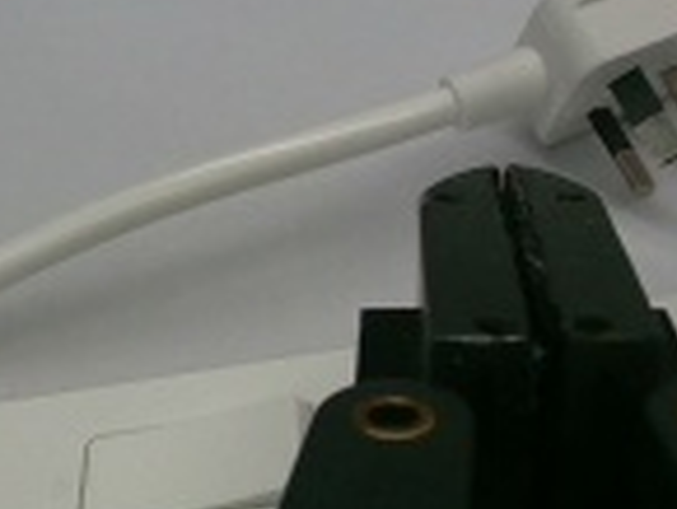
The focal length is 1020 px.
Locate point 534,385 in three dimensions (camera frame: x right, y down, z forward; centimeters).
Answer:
(1.5, 1.0, 7.7)

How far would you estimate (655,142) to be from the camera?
0.166m

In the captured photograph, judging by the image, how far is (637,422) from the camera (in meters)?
0.072

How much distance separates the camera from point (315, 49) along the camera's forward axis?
22.5 centimetres

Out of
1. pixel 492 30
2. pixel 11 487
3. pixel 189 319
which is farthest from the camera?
pixel 492 30

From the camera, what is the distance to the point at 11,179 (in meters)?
0.210

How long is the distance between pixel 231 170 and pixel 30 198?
0.192ft

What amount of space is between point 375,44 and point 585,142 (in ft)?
0.183

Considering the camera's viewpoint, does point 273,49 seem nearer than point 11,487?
No

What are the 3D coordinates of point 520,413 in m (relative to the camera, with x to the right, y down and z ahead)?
(0.014, 0.012, 0.077)

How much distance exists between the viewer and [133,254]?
0.190 meters

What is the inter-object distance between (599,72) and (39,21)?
146 mm

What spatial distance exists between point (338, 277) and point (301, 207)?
19 mm

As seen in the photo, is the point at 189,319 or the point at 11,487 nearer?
the point at 11,487

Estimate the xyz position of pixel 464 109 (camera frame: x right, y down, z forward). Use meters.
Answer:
(0.022, -0.025, 0.170)

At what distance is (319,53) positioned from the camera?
224mm

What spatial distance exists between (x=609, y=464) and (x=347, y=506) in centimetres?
2.4

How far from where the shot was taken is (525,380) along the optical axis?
3.02 inches

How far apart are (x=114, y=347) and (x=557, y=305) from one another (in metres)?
0.112

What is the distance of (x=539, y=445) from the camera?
78 mm

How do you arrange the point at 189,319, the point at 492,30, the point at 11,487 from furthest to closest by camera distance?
the point at 492,30 → the point at 189,319 → the point at 11,487

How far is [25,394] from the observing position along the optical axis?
6.80 inches
